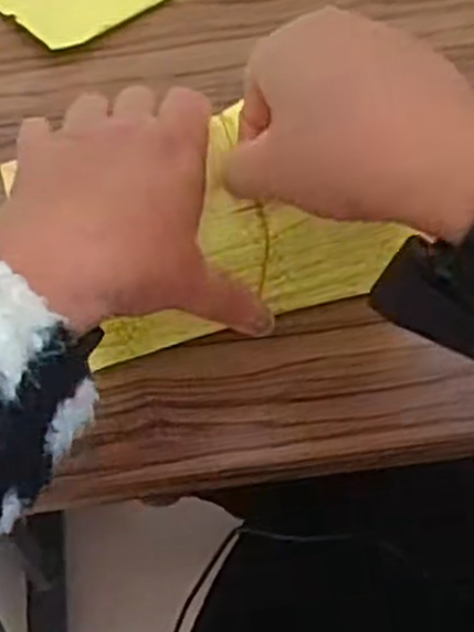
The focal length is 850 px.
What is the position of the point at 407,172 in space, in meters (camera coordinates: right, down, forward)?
(0.058, -0.048, 0.301)

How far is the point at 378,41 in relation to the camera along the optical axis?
0.339 metres

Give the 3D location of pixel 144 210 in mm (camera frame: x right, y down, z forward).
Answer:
(-36, -40, 334)

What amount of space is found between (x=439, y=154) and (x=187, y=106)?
0.465 feet

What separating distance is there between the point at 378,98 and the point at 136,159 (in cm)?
9.9

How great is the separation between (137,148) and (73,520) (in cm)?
84.0

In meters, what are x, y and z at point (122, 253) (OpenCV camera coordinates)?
(-0.043, -0.023, 0.321)

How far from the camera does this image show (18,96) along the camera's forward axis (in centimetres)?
55.6

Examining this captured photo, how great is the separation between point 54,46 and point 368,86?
0.980 ft

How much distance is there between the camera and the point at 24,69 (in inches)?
22.19

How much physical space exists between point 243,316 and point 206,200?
56mm

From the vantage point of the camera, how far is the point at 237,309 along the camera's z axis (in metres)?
0.400

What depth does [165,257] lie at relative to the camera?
343 millimetres

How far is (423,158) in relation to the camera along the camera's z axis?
301mm

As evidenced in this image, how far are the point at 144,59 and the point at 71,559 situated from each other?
73.4 centimetres

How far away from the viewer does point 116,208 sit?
32.8cm

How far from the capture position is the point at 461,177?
0.295 metres

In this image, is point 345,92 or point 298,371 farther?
point 298,371

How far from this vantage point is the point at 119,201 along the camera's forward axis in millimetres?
332
